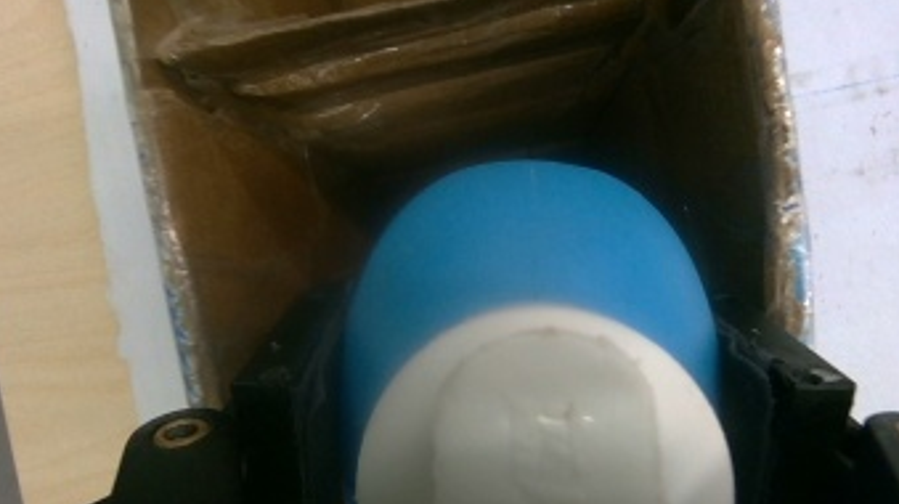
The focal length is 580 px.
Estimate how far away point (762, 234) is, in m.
0.093
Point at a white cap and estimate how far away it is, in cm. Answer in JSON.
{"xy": [547, 473], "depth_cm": 5.7}
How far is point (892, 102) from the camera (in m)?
0.245
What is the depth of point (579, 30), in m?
0.129
